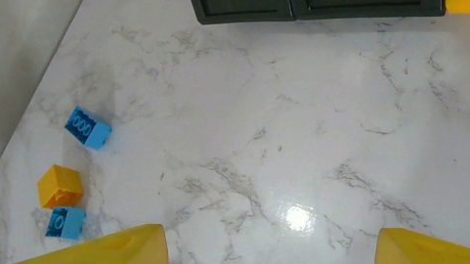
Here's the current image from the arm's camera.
For alignment with the bins located at (367, 5), the direction of travel is right.
The forward offset of the bins located at (367, 5) from the gripper's fingertips along the gripper's pointing direction is 22.1 centimeters.
To be aimed dead at the bins located at (367, 5), I should move in my camera view up.
